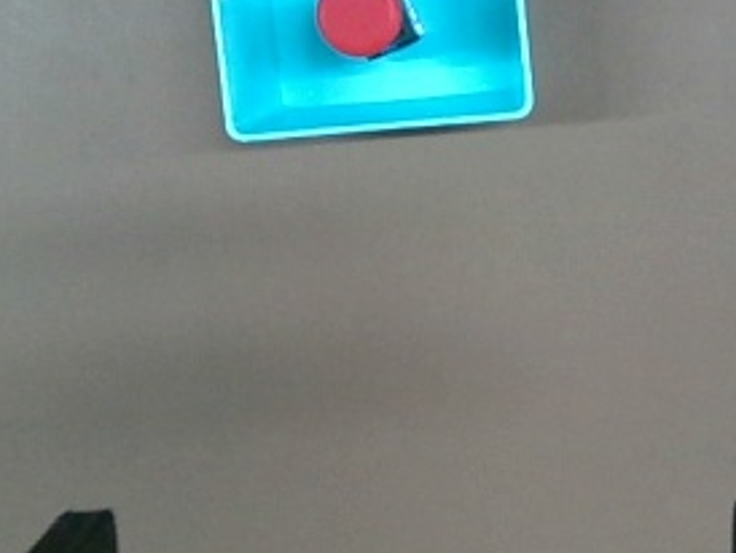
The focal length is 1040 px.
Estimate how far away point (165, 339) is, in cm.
57.4
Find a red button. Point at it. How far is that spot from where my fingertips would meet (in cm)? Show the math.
Where the fingertips would meet: at (431, 531), depth ≈ 16.4 cm
Red button: at (361, 12), depth ≈ 44.8 cm
Forward = object depth - fingertip depth = 44.8 - 16.4 = 28.4 cm
Right of the fingertips ≈ -4.8 cm
Down from the fingertips ≈ -11.6 cm
Distance = sqrt(forward^2 + right^2 + down^2) = sqrt(28.4^2 + (-4.8)^2 + (-11.6)^2) = 31.1 cm
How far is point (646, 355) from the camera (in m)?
0.561
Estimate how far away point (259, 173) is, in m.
0.561
